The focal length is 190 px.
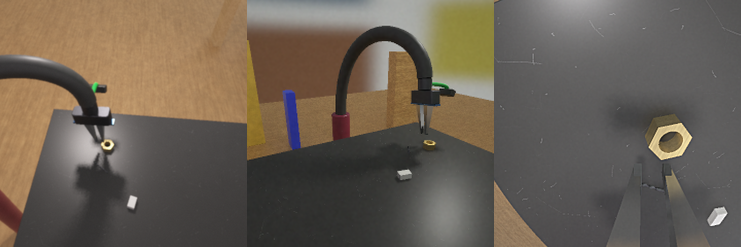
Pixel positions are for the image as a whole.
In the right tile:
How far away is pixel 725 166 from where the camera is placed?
230 millimetres

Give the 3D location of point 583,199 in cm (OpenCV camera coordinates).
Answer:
(-4.6, 10.1, 23.8)

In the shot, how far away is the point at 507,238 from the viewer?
68.73 inches

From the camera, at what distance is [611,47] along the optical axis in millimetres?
154

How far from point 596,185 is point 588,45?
0.16m

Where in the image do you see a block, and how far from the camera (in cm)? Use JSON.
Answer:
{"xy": [716, 216], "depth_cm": 26.7}

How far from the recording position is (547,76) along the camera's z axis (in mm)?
162

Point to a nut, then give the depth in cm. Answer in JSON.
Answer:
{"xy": [670, 145], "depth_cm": 19.4}

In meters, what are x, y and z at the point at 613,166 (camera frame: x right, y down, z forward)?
(-0.005, 0.049, 0.214)

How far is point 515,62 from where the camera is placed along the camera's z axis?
15.3 cm

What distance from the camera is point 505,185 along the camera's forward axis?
222mm

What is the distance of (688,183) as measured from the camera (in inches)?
9.35

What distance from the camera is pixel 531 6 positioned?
0.432 feet
